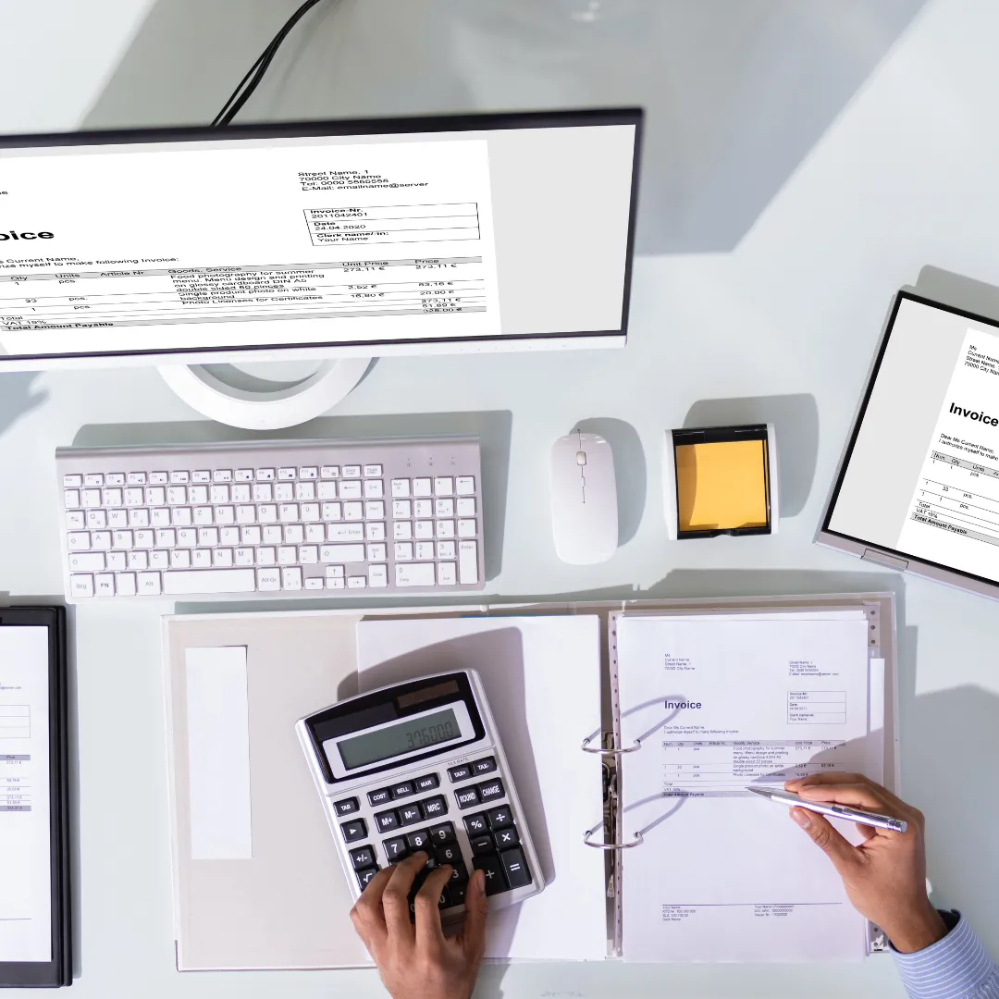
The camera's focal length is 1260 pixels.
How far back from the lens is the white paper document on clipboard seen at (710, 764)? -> 108.5cm.
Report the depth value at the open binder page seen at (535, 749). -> 109.1cm.
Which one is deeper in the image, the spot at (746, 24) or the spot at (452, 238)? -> The spot at (746, 24).
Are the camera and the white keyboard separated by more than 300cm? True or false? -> False.
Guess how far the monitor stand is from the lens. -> 107.0cm.
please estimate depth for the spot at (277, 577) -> 106.8cm.
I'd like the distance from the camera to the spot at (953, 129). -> 106.1cm.
